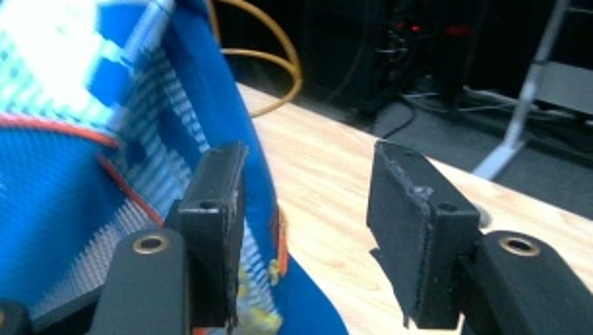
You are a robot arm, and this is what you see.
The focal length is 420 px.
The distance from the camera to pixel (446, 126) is 1.97 m.
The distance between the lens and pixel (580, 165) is 1.77 m.
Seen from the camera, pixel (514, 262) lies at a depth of 0.06 m.
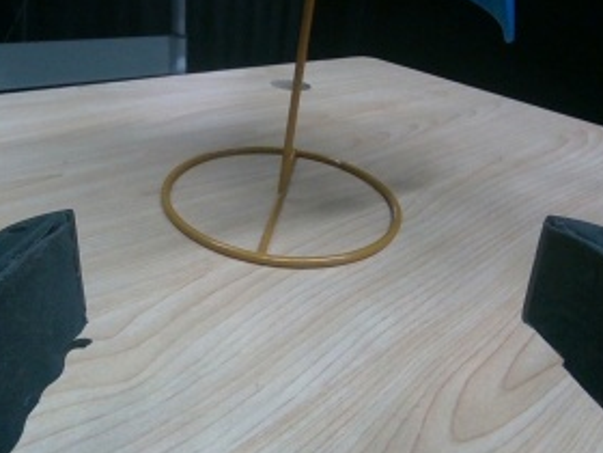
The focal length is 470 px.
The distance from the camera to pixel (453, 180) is 0.39 m.
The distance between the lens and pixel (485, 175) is 0.40 m.
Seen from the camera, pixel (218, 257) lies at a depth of 0.25 m.
